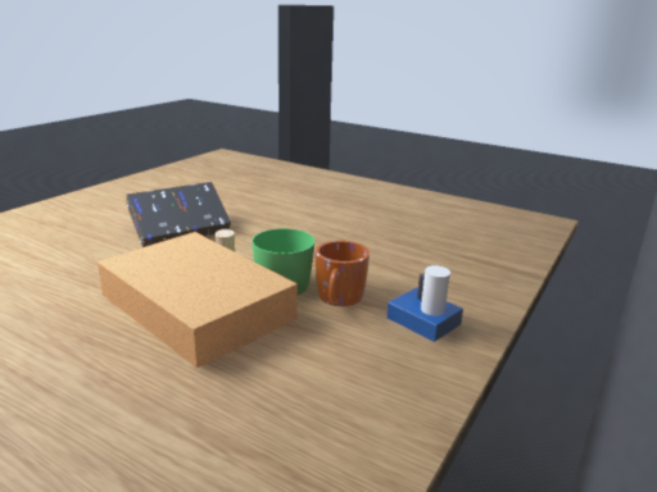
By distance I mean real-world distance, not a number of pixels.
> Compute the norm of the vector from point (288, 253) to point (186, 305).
16 centimetres
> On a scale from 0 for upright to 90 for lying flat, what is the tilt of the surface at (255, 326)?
0°
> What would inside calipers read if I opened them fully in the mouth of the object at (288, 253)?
9 centimetres
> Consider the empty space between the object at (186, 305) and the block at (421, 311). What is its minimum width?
12 centimetres
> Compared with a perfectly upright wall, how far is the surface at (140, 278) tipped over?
90°
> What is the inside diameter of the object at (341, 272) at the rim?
7 centimetres
